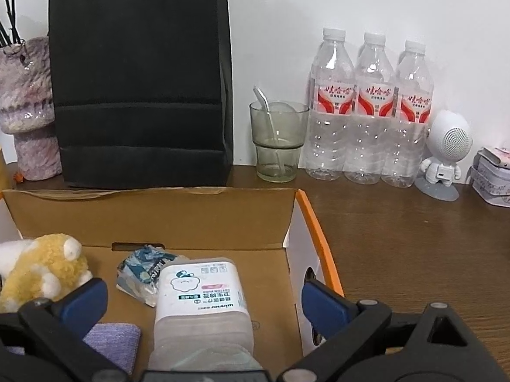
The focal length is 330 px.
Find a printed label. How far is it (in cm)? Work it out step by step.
Location: (208, 288)
Edge pixels: (159, 293), (240, 287)
Apparent size = sqrt((240 - 159)^2 + (293 - 287)^2) = 81 px
Physical size ≈ 6.1 cm
Depth = focal length * physical size / apparent size = 330 * 6.1 / 81 = 24.9 cm
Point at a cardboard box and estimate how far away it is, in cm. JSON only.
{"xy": [269, 230], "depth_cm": 32.5}
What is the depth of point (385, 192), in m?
0.446
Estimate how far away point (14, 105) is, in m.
0.434
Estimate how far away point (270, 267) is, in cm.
31.2
